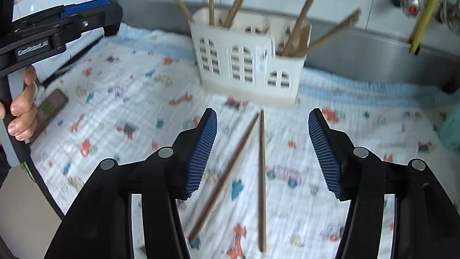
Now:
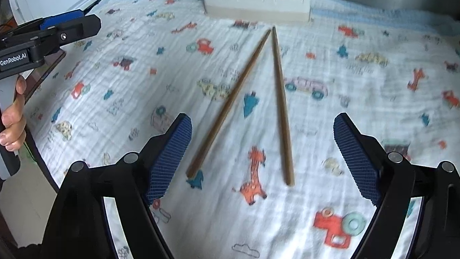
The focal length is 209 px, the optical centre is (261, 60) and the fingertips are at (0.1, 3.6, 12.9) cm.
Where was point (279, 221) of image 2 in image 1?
out of view
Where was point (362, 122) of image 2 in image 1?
[325, 208]
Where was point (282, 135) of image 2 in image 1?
[260, 214]
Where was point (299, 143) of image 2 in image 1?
[272, 223]
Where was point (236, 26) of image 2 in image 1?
[228, 105]
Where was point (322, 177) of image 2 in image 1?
[287, 247]
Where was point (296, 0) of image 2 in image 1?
[284, 88]
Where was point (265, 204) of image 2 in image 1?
out of view
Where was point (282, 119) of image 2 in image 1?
[261, 201]
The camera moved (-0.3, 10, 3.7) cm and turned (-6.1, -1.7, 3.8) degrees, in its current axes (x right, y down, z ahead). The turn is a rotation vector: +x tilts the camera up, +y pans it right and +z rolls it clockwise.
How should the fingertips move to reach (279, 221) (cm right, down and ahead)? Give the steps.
Same point in image 1: out of view, so can't triangulate
Estimated depth ≈ 13.0 cm
Right of the camera ≈ 1.4 cm
Down from the camera ≈ 12.9 cm
Offset = (right, down, depth) − fingertips = (1.4, 12.9, 13.0) − (0.1, 3.6, 12.9) = (1.3, 9.3, 0.1) cm
Between the fingers? no
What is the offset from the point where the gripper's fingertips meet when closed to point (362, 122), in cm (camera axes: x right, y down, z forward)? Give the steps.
Same point in image 1: (325, 208)
Lens distortion: too large to triangulate
Estimated depth ≈ 19.6 cm
Right of the camera ≈ 10.7 cm
Down from the camera ≈ 6.5 cm
Offset = (right, down, depth) − fingertips = (10.7, 6.5, 19.6) − (0.1, 3.6, 12.9) = (10.6, 2.9, 6.7) cm
Between the fingers? no
